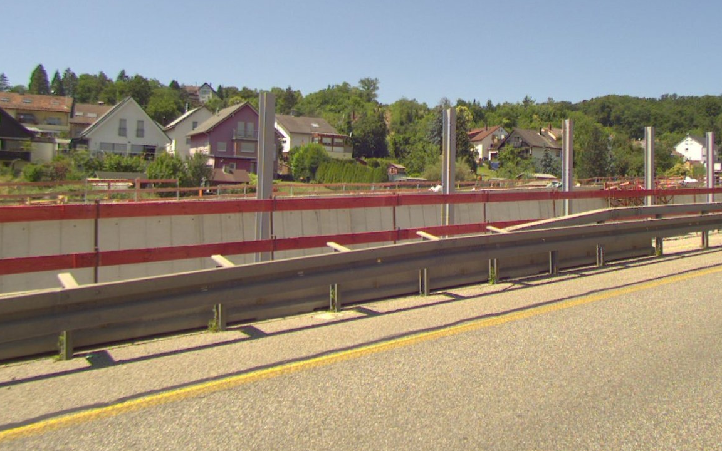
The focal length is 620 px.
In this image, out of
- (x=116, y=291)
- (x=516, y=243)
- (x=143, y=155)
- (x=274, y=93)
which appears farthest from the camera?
(x=143, y=155)

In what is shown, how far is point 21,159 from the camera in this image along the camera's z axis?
2822 inches

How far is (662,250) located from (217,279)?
2616 cm

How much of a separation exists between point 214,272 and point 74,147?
2175 inches

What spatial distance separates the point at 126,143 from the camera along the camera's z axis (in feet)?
262

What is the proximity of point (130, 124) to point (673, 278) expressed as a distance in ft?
262

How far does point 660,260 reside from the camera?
10411 mm

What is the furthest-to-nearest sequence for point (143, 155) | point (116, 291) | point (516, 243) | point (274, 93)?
point (143, 155) > point (116, 291) > point (274, 93) > point (516, 243)

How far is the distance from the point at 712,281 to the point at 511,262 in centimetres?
270

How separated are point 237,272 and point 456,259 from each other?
28382 mm

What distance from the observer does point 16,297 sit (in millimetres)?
28165

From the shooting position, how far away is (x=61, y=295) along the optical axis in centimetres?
2925

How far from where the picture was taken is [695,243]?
42.2ft

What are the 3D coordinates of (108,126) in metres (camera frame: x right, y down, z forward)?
(-31.61, -12.10, 78.65)

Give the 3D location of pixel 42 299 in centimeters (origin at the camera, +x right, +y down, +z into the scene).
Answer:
(-1414, 310, 2875)

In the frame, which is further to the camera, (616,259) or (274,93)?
(274,93)

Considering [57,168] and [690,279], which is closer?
[690,279]

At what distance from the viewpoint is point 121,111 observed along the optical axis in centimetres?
7931

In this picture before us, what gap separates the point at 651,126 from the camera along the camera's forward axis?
20980mm

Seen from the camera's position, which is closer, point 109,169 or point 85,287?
point 85,287

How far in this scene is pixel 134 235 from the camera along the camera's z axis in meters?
31.5

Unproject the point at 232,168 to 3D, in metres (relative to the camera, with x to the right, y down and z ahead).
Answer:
(-14.98, -6.55, 73.43)

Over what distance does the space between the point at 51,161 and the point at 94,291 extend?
46.4 metres
